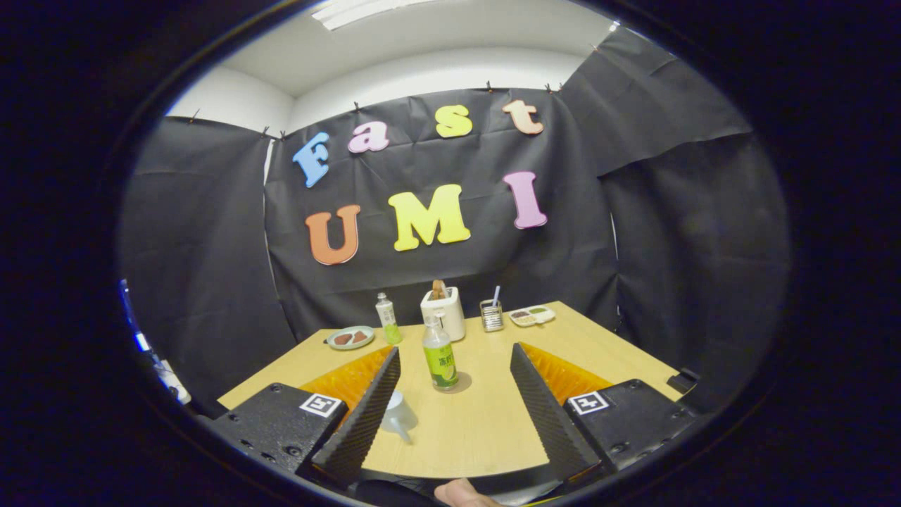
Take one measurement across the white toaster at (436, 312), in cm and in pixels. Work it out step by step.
True size ≈ 12.7 cm
Opposite edges: (422, 315), (461, 307)
Size in pixels = √((461 - 422)² + (315 - 307)²) = 40 px
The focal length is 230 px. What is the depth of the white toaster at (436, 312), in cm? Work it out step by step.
Distance = focal length · true size / size in pixels = 230 · 12.7 / 40 = 73.0 cm
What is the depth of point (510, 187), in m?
0.98
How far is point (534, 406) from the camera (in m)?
0.09
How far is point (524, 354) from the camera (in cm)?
12.5
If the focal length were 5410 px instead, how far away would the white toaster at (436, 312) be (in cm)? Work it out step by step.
Distance = focal length · true size / size in pixels = 5410 · 12.7 / 40 = 1717.7 cm
